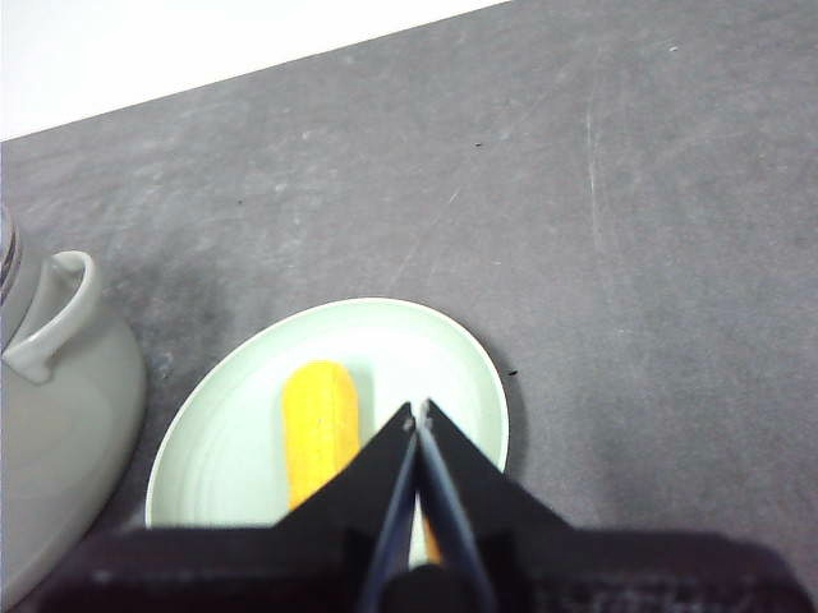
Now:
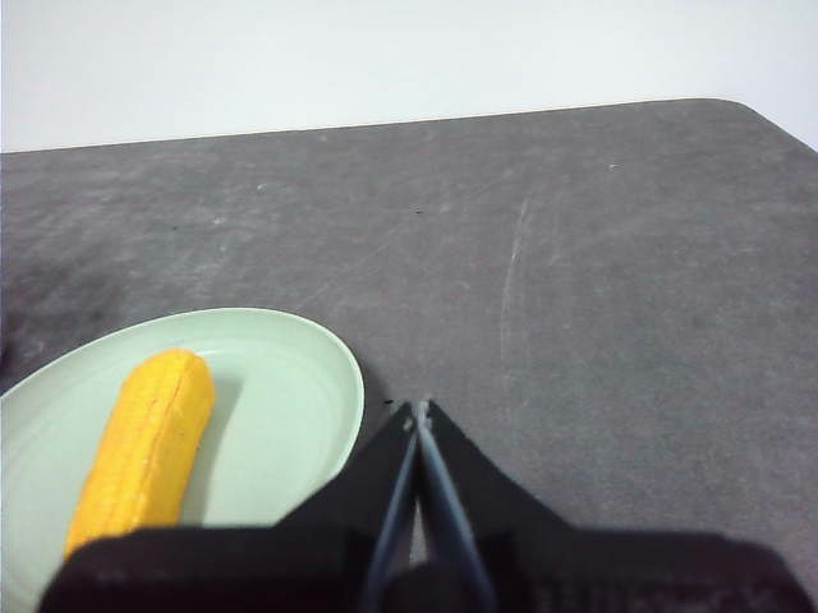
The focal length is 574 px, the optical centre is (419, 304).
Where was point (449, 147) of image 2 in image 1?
[487, 50]
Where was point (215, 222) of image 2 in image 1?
[277, 190]
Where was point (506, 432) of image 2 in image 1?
[635, 390]
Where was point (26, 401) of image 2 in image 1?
[191, 425]
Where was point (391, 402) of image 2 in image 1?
[515, 374]
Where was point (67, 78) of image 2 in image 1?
[72, 45]
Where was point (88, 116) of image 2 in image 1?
[104, 81]
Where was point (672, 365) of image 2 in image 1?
[783, 295]
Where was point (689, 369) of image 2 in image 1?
[800, 297]
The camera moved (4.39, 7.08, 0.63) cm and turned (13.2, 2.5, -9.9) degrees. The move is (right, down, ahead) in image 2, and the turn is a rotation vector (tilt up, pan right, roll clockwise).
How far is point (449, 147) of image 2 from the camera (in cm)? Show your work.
Same point in image 1: (487, 50)
Lens distortion: small
Corrected for the turn = (487, 50) rotated by (-13.2, -2.5, 9.9) degrees = (487, 208)
Parallax in y = 208 - 147 = 61 px
Pixels from centre = 208 - 304 = -96 px
Depth = (focal length * move down - pixels from centre * move ahead) / parallax = (574 * 7.08 - (-96) * 0.63) / 61 = (4063.92 - (-60.48)) / 61 = 4124.4 / 61 = 67.6 cm
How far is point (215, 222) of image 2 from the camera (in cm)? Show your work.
Same point in image 1: (277, 190)
Lens distortion: small
Corrected for the turn = (277, 190) rotated by (-13.2, -2.5, 9.9) degrees = (264, 298)
Parallax in y = 298 - 222 = 76 px
Pixels from centre = 298 - 304 = -6 px
Depth = (focal length * move down - pixels from centre * move ahead) / parallax = (574 * 7.08 - (-6) * 0.63) / 76 = (4063.92 - (-3.78)) / 76 = 4067.7 / 76 = 53.5 cm
